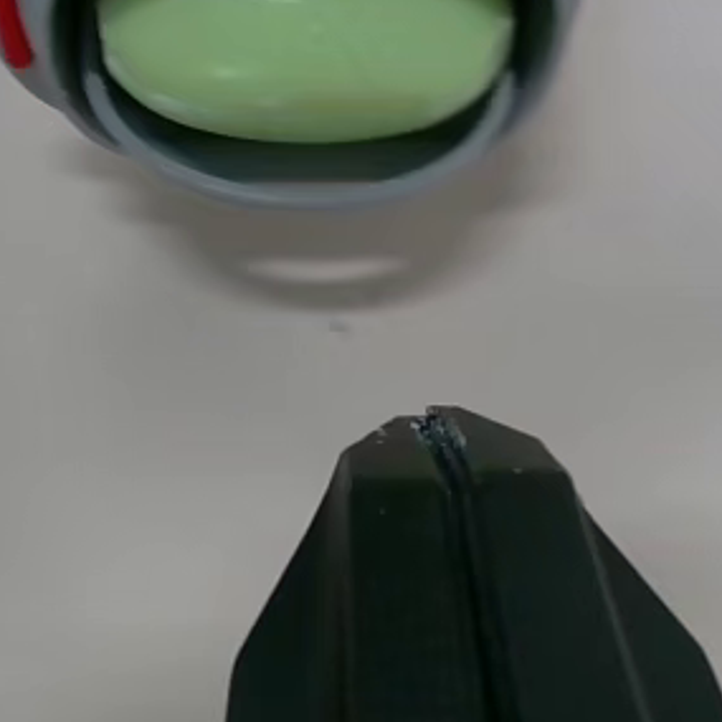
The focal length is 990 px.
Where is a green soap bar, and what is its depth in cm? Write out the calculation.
Location: (254, 44)
Edge pixels: (102, 46), (507, 46)
Size in pixels = 507 - 102 = 405 px
Real size ≈ 4.4 cm
Depth = focal length × real size / size in pixels = 990 × 4.4 / 405 = 10.8 cm
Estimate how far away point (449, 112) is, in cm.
10.9
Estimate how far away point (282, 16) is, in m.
0.103
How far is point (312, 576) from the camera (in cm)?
7.6
